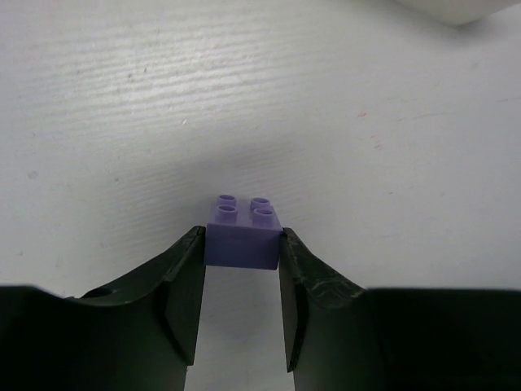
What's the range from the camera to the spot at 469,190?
Approx. 8 inches
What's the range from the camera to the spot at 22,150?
Approx. 6 inches
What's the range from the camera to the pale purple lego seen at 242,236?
Approx. 5 inches
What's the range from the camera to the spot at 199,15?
Approx. 6 inches
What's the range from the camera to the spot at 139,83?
Approx. 6 inches
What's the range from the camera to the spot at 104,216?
Approx. 7 inches
